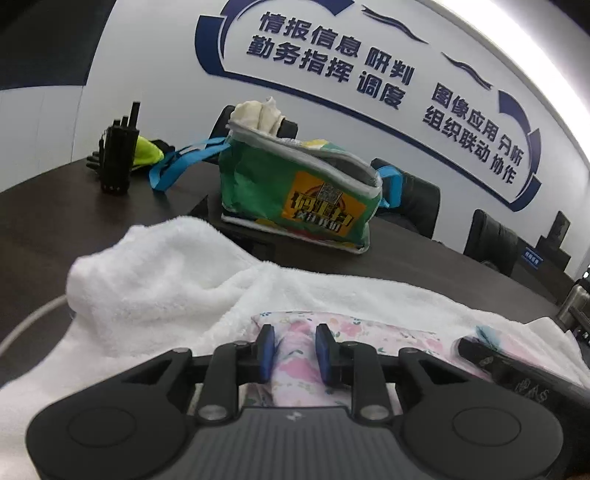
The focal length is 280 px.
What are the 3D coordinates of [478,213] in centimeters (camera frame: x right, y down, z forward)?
(108.8, -33.0, 136.7)

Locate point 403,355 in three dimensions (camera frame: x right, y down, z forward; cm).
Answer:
(3.8, 3.1, 9.0)

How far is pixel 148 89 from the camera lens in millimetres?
1744

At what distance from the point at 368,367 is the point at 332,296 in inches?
9.70

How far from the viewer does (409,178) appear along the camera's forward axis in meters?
1.444

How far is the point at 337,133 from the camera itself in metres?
2.108

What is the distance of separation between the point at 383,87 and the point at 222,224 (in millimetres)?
2234

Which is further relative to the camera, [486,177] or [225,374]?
[486,177]

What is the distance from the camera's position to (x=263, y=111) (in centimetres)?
136.5

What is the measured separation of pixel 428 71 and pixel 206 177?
2.366 meters

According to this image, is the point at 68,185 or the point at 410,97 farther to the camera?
the point at 410,97

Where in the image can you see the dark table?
(44, 222)

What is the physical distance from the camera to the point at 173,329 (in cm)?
17.7

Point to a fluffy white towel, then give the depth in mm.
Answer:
(166, 281), 187 mm

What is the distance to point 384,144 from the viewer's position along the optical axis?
7.046 feet

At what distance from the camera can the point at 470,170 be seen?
7.267ft

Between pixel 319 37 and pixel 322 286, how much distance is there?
233.7cm

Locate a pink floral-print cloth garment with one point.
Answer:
[369, 332]

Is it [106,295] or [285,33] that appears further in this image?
[285,33]

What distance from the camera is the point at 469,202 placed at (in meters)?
2.384
